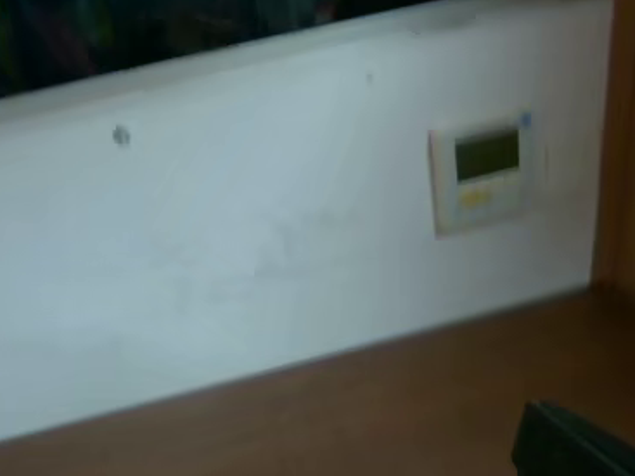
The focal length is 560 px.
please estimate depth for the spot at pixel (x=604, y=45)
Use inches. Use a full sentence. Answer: In camera coordinates, the spot at pixel (x=604, y=45) has a depth of 27.1 in.
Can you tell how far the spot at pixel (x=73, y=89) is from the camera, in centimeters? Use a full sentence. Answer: The range from the camera to the spot at pixel (x=73, y=89) is 56.7 cm.
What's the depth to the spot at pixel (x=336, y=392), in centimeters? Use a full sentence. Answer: Seen from the camera, the spot at pixel (x=336, y=392) lies at a depth of 67.4 cm.
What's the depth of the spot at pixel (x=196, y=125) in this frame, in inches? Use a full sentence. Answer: In camera coordinates, the spot at pixel (x=196, y=125) has a depth of 23.3 in.
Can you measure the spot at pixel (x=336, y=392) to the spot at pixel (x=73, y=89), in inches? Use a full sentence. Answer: The segment joining the spot at pixel (x=336, y=392) and the spot at pixel (x=73, y=89) has a length of 17.8 in.
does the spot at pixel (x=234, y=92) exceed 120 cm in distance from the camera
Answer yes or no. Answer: no
